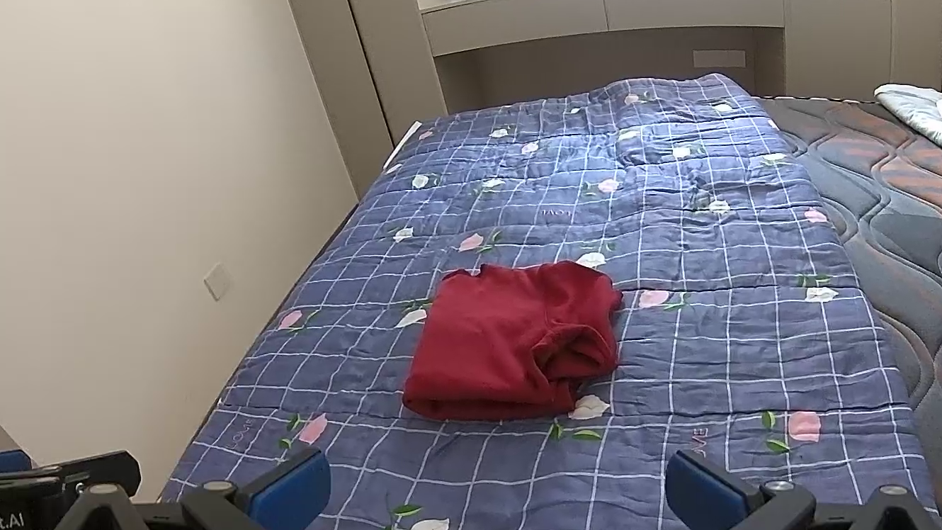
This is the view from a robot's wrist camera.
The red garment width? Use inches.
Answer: 9.5 in
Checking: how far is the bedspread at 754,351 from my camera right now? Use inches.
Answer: 22.8 in
